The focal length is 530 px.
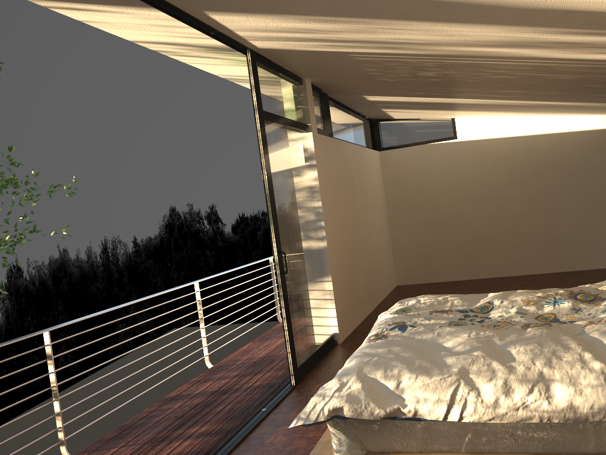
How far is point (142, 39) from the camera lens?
3.78 meters

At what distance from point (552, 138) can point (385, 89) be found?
2.93 m

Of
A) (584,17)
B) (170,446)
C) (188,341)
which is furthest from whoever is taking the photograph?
(188,341)

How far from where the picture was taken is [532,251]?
702 cm

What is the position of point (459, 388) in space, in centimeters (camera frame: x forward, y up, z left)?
(200, -61, -60)

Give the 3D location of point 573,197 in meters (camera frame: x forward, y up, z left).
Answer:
(6.79, 0.40, -3.59)

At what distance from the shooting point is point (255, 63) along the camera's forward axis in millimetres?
3902

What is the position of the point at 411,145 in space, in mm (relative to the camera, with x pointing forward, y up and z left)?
(7551, 1182, -1564)

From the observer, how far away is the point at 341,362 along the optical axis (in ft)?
14.2

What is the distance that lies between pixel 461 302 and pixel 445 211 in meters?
4.35

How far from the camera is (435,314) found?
2956 mm

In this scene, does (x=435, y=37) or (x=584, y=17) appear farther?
(x=435, y=37)

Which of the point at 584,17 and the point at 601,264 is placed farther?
the point at 601,264

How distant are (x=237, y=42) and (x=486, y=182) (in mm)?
4639

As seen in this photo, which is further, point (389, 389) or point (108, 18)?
point (108, 18)

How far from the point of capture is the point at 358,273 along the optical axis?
5.81 m

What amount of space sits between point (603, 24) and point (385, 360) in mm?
2354

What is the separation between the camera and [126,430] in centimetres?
356

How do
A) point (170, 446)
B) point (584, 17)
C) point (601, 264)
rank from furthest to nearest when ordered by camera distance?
point (601, 264)
point (170, 446)
point (584, 17)

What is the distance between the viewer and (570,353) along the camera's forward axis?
198cm

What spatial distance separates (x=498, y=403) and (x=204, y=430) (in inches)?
79.9

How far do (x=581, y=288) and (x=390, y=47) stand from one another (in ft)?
6.64

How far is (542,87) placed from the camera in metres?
4.89
